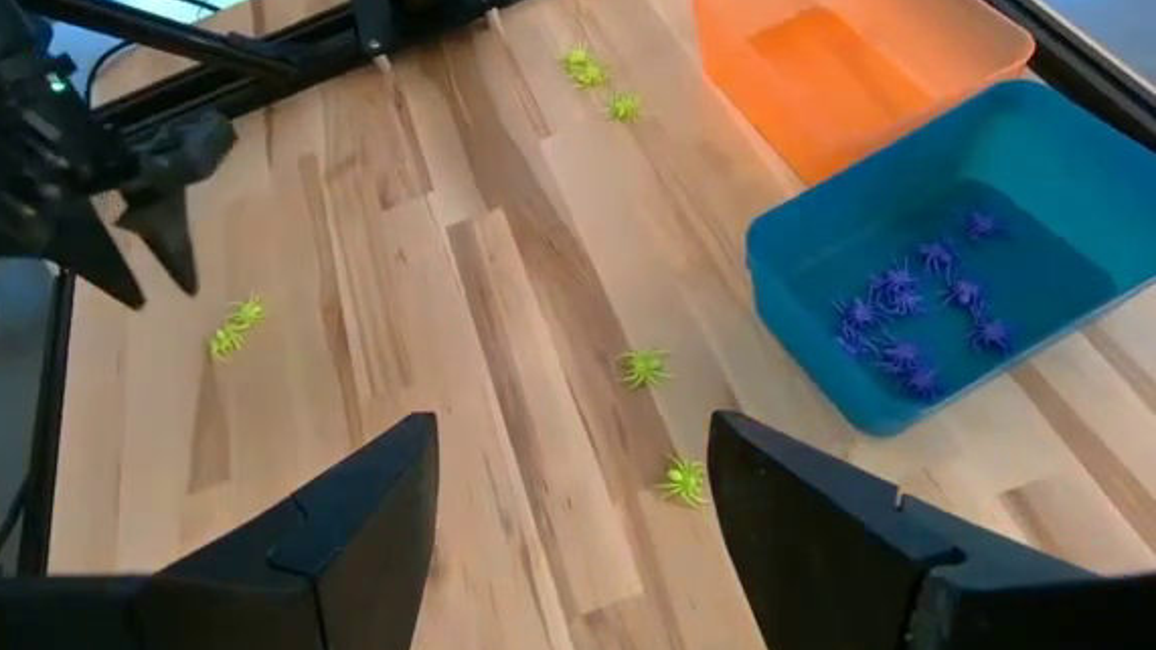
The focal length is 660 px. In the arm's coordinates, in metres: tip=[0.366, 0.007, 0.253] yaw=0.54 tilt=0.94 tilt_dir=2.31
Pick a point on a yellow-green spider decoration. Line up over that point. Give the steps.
Yellow-green spider decoration: pixel (685, 474)
Where the gripper would land: (674, 631)
Gap right in the picture ≈ 0.015 m
Gap up in the picture ≈ 0.077 m
Picture right, in the arm's axes = (cos(yaw), sin(yaw)) = (cos(0.54), sin(0.54)) = (0.858, 0.514)
Picture up, in the arm's axes = (-sin(yaw), cos(yaw)) = (-0.514, 0.858)
Move = gap right × picture right + gap up × picture up = 0.015 × (0.858, 0.514) + 0.077 × (-0.514, 0.858) = (-0.027, 0.074) m
Goal = tip + move = (0.366, 0.007) + (-0.027, 0.074) = (0.339, 0.081) m
Length of the move = √((-0.027)² + 0.074²) = 0.079 m
Lined up already (within 0.02 m)? 0.079 ≥ 0.02, so no
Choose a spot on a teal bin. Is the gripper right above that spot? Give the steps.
Teal bin: pixel (1019, 163)
Where the gripper would land: (674, 631)
Gap right in the picture ≈ 0.225 m
Gap up in the picture ≈ 0.237 m
Picture right, in the arm's axes = (cos(yaw), sin(yaw)) = (cos(0.54), sin(0.54)) = (0.858, 0.514)
Picture up, in the arm's axes = (-sin(yaw), cos(yaw)) = (-0.514, 0.858)
Move = gap right × picture right + gap up × picture up = 0.225 × (0.858, 0.514) + 0.237 × (-0.514, 0.858) = (0.071, 0.319) m
Goal = tip + move = (0.366, 0.007) + (0.071, 0.319) = (0.437, 0.326) m
Length of the move = √(0.071² + 0.319²) = 0.327 m
Lined up (within 0.02 m)? 0.327 ≥ 0.02, so no
